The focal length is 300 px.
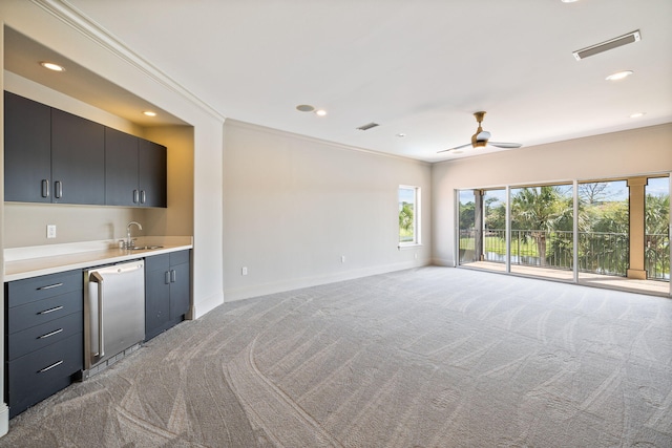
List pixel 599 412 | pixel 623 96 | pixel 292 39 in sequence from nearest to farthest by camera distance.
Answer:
pixel 599 412, pixel 292 39, pixel 623 96

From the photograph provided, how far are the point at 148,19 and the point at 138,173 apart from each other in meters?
1.68

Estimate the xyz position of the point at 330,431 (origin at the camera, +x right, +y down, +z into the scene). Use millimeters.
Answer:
(-36, 1288, 1859)

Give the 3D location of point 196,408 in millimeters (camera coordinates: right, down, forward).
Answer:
(-962, 1278, 2074)

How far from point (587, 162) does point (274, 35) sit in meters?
6.18

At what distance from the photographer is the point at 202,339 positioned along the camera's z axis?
3229mm

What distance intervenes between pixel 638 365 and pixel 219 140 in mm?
5405

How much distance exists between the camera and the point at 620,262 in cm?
616

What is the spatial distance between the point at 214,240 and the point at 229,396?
8.28 feet

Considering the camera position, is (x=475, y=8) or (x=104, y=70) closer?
(x=475, y=8)

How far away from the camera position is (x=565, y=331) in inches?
138

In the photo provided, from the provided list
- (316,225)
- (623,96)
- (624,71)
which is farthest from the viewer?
(316,225)

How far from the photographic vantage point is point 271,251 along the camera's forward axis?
5.11m

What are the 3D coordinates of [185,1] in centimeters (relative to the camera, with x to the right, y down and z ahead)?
(-106, -156, 211)

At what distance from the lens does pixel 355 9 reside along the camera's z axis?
2180 mm

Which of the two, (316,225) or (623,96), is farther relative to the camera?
(316,225)

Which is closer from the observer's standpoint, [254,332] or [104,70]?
[104,70]

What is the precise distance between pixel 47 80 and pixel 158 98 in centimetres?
85

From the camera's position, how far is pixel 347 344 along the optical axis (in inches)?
122

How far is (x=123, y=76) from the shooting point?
2.75 metres

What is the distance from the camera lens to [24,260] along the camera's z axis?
2549mm

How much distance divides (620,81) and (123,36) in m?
5.00

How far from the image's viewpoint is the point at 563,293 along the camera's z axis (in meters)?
5.20
